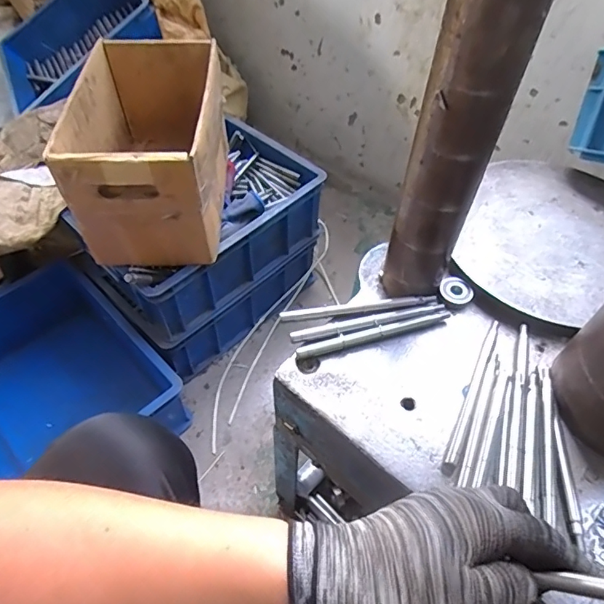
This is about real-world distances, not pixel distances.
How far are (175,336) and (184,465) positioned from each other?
43.5 centimetres

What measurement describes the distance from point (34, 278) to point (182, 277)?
36.0 cm

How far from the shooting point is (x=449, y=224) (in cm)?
44.4

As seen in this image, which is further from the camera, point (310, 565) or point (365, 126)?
point (365, 126)

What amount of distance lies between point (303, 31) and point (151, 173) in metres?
0.740

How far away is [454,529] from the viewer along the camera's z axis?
26.6 centimetres

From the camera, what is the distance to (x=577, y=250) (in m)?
0.543

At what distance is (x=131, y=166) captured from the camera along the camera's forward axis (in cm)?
60.8

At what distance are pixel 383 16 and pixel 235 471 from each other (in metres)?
0.938

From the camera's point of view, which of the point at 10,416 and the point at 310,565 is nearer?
the point at 310,565

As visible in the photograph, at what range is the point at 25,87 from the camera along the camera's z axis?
3.885 feet

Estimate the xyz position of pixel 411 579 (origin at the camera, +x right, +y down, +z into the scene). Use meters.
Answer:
(0.057, 0.144, 0.250)

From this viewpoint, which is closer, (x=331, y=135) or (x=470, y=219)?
(x=470, y=219)

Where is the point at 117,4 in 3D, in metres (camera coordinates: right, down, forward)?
(-0.457, -0.738, 1.199)

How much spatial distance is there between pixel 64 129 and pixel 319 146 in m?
0.816

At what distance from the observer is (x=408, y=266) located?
49.0 centimetres

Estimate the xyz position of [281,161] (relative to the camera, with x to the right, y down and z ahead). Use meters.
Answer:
(-0.041, -0.278, 0.954)

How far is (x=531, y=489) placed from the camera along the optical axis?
0.389 meters

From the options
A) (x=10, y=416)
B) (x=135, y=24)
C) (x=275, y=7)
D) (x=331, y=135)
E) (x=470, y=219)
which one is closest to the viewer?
(x=470, y=219)

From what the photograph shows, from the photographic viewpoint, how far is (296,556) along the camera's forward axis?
0.267 meters

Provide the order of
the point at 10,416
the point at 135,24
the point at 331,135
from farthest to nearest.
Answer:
the point at 331,135
the point at 135,24
the point at 10,416

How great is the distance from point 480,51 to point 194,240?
1.608 ft

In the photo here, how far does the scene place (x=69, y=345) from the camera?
928 mm
